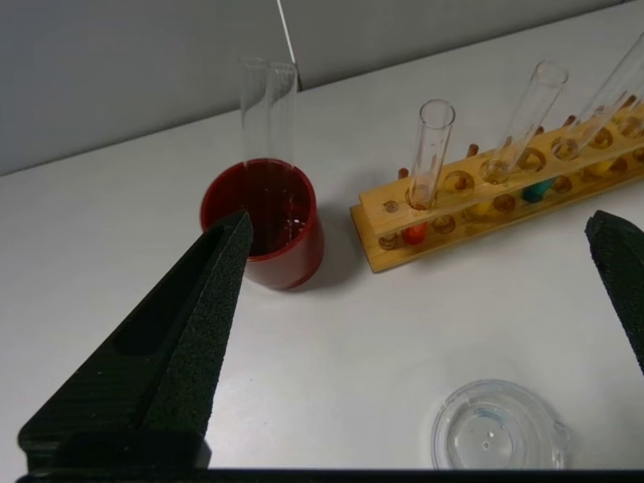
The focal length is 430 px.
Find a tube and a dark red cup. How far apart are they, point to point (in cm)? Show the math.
Tube: pixel (547, 79), depth ≈ 23.0 cm
Dark red cup: pixel (261, 186), depth ≈ 33.6 cm
Offset in the image plane ≈ 18.8 cm
Depth offset = 33.6 − 23.0 = 10.6 cm
Straight-line distance = √(offset in the image plane² + depth offset²) = √(18.8² + 10.6²) = 21.6 cm
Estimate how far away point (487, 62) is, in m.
0.474
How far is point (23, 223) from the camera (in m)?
0.405
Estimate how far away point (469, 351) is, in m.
0.355
